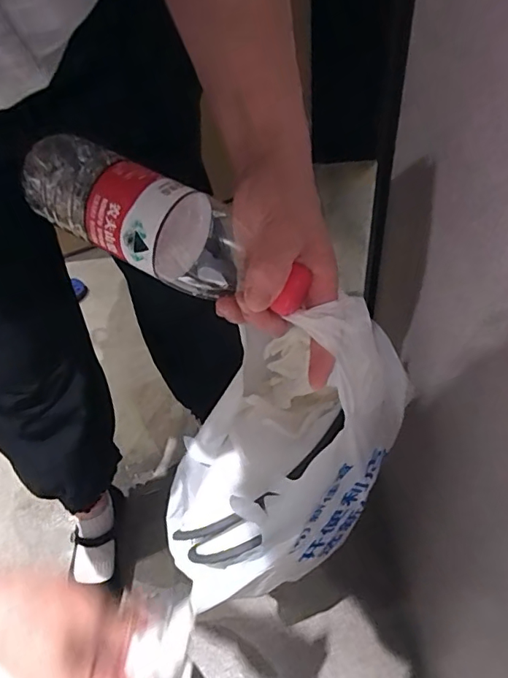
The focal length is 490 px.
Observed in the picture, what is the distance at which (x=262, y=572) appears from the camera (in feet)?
1.366

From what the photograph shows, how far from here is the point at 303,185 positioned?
304mm

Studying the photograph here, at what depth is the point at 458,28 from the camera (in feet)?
1.207

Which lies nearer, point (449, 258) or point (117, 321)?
point (449, 258)

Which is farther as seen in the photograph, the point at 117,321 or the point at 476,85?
the point at 117,321

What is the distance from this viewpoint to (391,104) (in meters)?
0.564

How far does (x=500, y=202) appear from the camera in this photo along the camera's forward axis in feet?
1.087

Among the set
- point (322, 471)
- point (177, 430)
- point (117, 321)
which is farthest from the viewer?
point (117, 321)

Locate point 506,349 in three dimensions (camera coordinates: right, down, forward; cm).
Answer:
(17.8, 0.7, 34.8)

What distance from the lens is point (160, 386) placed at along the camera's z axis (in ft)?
3.479

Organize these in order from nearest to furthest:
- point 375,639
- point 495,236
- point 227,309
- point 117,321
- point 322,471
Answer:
point 227,309
point 495,236
point 322,471
point 375,639
point 117,321

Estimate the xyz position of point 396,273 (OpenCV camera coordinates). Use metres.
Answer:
(0.187, -0.086, 0.647)

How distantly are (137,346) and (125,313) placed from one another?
3.69 inches

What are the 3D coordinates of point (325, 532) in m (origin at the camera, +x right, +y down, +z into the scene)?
(0.067, 0.183, 0.466)

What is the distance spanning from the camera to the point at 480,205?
36.4cm

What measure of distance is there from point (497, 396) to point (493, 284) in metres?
0.084

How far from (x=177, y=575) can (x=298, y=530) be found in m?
0.150

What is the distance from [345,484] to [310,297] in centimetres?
20.1

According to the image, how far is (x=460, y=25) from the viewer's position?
1.187 ft

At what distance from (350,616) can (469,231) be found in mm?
624

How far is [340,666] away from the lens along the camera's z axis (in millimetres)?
711

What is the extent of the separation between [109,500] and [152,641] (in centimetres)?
55.7

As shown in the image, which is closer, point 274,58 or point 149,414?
point 274,58
